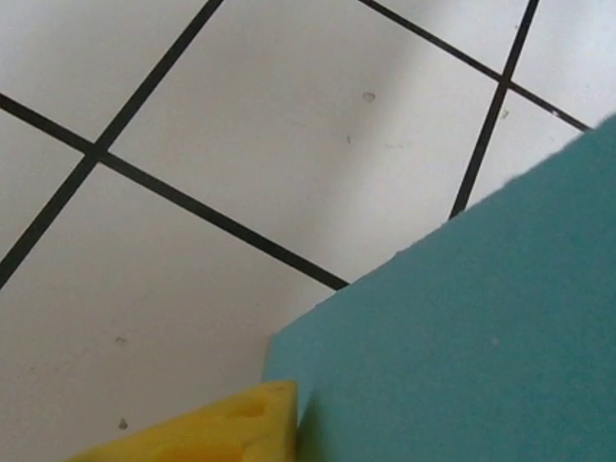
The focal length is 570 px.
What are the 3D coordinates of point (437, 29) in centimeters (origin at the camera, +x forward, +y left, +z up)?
(20.3, -4.7, 7.3)

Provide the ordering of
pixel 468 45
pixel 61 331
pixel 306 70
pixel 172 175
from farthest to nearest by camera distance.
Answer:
1. pixel 468 45
2. pixel 306 70
3. pixel 172 175
4. pixel 61 331

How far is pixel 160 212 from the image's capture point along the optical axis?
0.154m

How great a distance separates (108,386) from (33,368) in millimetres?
17

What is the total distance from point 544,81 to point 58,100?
167mm

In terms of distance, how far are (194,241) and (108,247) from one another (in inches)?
0.84

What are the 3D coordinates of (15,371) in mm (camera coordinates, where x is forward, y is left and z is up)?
(133, 67, -32)

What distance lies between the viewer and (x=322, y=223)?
6.49 inches

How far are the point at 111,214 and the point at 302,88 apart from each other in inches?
2.75

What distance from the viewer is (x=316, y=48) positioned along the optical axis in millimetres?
186

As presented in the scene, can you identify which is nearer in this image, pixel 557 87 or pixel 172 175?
pixel 172 175

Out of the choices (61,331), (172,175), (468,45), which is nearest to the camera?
(61,331)

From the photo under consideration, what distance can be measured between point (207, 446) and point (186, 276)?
0.081 meters

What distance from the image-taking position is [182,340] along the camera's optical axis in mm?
144

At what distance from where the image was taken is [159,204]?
155 mm

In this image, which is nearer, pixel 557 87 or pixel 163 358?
pixel 163 358

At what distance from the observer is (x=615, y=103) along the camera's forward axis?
0.214 metres

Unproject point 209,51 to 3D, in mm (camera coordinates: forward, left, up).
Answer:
(175, 30, 56)

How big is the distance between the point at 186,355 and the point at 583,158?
0.121 metres

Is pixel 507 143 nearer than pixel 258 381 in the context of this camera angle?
No

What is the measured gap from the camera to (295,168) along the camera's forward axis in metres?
0.169

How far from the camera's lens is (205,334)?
14.6 cm

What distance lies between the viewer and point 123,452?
0.070 metres
